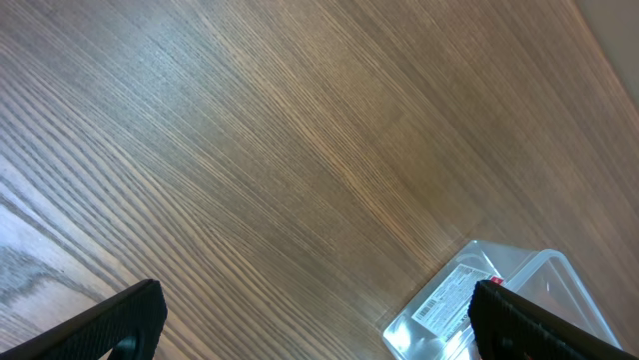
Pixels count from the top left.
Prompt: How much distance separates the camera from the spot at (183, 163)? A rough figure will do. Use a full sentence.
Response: The camera sees the spot at (183, 163) at a depth of 0.29 m.

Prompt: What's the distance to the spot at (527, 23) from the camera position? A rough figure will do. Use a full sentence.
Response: From the viewpoint of this photo, the spot at (527, 23) is 0.39 m away.

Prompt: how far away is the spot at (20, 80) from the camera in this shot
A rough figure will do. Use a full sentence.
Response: From the lens, the spot at (20, 80) is about 0.25 m away.

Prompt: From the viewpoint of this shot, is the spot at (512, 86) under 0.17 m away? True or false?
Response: False

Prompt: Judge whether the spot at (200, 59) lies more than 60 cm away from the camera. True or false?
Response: False

